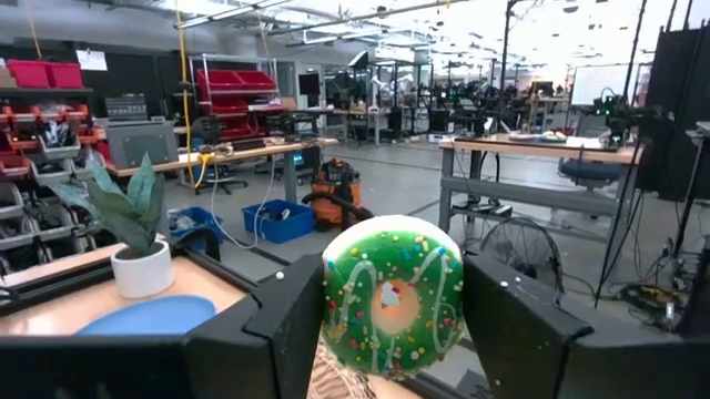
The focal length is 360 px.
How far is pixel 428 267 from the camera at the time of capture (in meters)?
0.092

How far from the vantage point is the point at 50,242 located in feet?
6.293

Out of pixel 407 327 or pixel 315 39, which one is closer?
pixel 407 327

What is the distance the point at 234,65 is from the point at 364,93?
1.960 m

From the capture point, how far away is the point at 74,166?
188.5cm

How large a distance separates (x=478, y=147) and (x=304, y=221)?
1537 millimetres

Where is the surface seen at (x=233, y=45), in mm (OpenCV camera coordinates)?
(-1747, -2207, 5059)

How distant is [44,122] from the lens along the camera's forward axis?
1.759 metres

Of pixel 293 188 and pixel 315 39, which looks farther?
pixel 315 39

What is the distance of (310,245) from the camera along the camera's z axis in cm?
290.9

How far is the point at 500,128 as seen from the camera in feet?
9.691

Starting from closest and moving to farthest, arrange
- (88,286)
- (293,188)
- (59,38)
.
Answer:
(88,286)
(293,188)
(59,38)

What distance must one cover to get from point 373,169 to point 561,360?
16.594 ft

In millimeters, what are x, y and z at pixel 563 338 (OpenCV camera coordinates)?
(35, 23, 60)

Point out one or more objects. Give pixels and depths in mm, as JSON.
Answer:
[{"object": "green donut", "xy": [391, 290], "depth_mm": 92}]

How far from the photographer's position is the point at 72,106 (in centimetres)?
186.2

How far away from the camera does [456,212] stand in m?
2.864

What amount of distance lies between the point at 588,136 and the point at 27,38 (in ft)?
17.249
